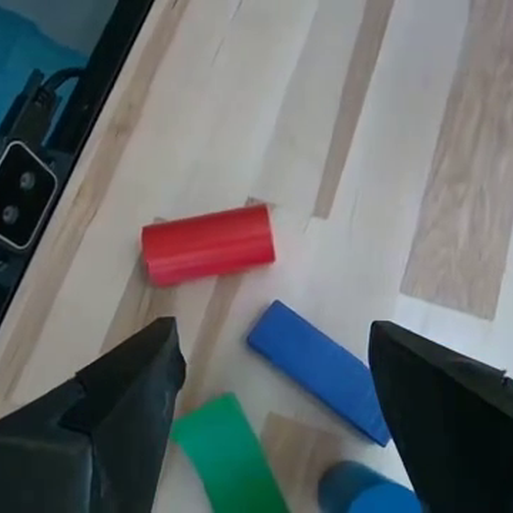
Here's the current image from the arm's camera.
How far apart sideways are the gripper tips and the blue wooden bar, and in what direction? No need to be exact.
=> 3 centimetres right
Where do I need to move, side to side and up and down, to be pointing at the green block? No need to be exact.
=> 1 centimetre left / 9 centimetres down
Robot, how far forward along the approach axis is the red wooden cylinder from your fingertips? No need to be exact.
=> 11 centimetres
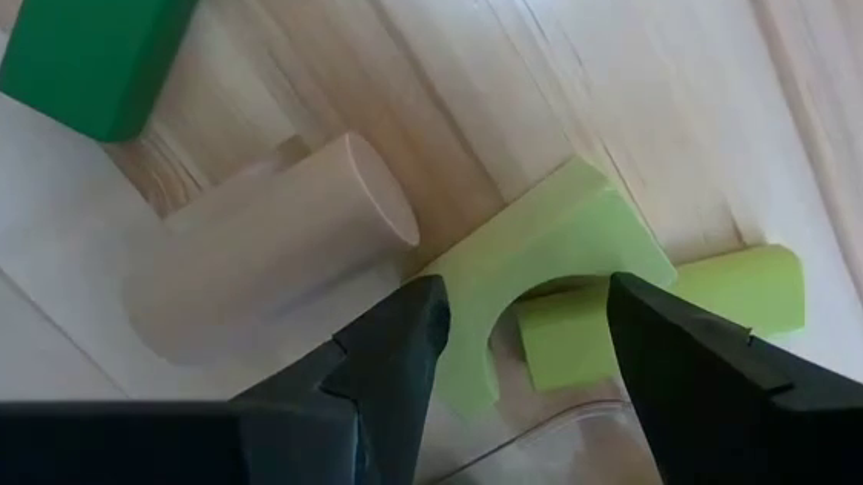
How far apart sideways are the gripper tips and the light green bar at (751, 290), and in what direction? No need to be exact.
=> 6 centimetres right
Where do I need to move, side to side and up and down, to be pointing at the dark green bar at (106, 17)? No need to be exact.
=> 9 centimetres left / 6 centimetres up
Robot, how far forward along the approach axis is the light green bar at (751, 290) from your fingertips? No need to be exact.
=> 2 centimetres
